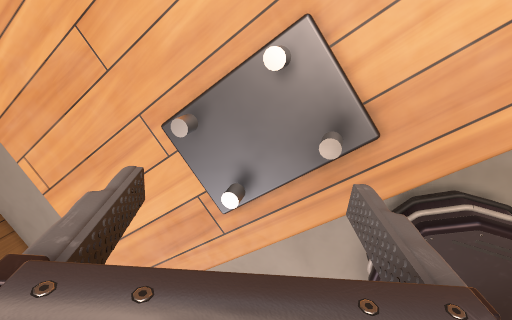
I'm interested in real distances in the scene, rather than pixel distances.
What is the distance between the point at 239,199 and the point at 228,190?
15mm

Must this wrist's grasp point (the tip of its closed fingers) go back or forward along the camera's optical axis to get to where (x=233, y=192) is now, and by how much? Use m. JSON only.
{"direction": "forward", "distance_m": 0.154}

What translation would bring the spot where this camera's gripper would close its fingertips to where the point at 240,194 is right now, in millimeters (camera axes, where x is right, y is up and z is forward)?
(-13, -20, 161)

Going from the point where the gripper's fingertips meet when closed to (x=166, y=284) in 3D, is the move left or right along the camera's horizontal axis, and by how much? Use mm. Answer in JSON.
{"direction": "left", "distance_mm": 17}

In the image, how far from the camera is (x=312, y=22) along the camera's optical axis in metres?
0.258

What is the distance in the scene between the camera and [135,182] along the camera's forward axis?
144 mm

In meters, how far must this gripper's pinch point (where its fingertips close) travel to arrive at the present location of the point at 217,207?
0.217

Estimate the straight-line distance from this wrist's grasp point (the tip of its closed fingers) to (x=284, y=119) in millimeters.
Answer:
148

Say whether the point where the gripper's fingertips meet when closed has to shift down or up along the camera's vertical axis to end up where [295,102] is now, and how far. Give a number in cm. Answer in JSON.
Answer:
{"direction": "up", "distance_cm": 7.2}

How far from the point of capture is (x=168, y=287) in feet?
0.222

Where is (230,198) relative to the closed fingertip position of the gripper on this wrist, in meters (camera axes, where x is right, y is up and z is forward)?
(-0.023, -0.024, 0.156)

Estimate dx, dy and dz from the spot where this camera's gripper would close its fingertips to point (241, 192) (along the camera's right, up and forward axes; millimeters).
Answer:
(-12, -18, 164)

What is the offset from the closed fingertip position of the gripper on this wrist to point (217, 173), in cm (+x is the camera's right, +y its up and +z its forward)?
(-4.0, 0.2, 17.9)

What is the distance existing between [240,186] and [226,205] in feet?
0.085

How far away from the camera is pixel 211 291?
0.223 feet

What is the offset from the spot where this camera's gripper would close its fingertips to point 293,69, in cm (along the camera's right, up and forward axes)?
(3.8, 10.0, 11.3)

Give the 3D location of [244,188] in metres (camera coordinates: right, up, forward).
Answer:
(-0.013, -0.032, 0.338)

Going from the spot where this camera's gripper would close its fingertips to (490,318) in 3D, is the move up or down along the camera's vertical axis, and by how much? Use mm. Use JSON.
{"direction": "down", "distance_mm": 19}

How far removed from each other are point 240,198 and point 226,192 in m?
0.017

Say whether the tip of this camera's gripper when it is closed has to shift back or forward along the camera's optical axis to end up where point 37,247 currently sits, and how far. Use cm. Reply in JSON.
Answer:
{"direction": "back", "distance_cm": 7.0}
